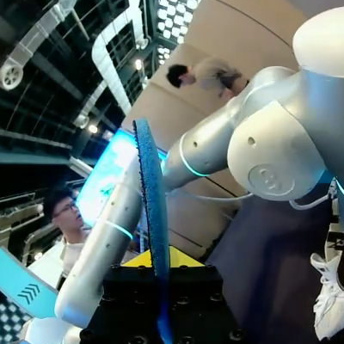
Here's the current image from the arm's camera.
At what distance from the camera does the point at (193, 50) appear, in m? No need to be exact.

1.97 m.

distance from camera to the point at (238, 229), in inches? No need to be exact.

33 in.

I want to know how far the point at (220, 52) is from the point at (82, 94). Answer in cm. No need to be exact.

515 cm.

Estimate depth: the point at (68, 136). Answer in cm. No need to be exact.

626 cm.

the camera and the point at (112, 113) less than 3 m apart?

No.

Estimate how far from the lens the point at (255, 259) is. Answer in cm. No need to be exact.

60 cm.

